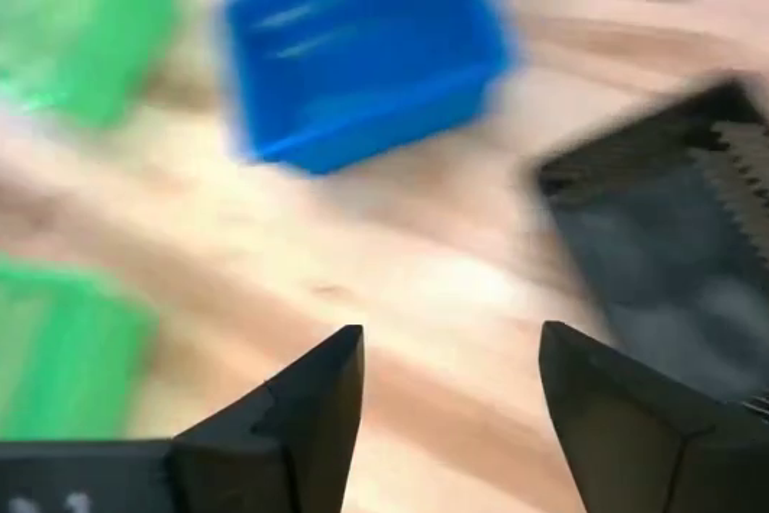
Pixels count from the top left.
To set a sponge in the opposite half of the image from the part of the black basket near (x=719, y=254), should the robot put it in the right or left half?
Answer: left
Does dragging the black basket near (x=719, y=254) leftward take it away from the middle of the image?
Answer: no
